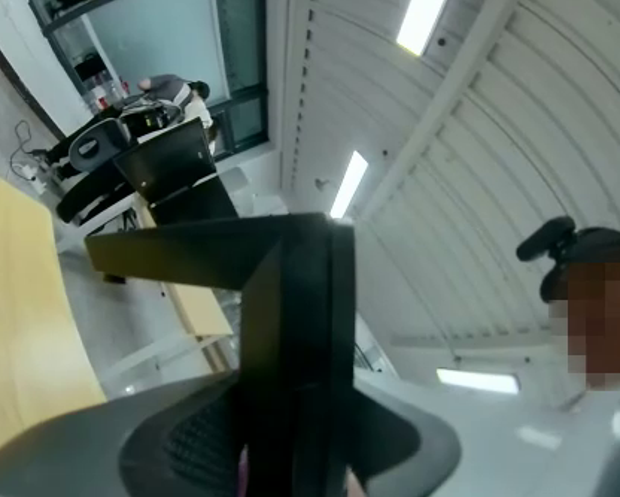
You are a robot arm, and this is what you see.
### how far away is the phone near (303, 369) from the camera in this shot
6.5 centimeters

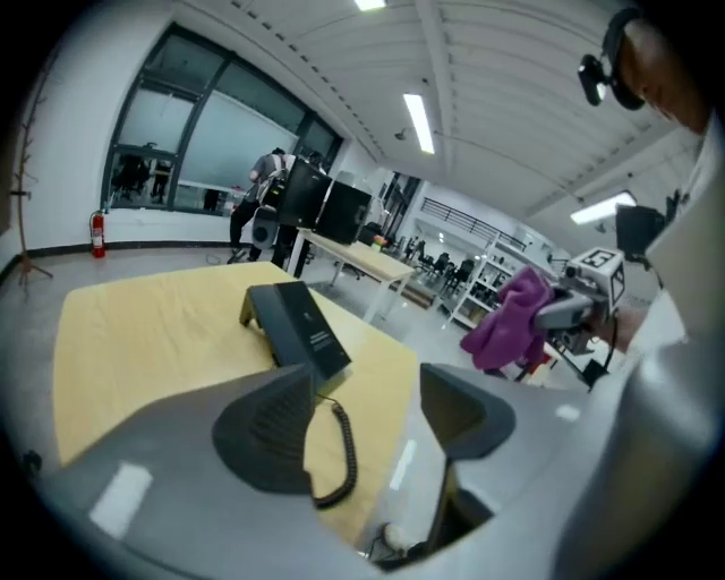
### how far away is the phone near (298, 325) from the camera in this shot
25.7 centimeters

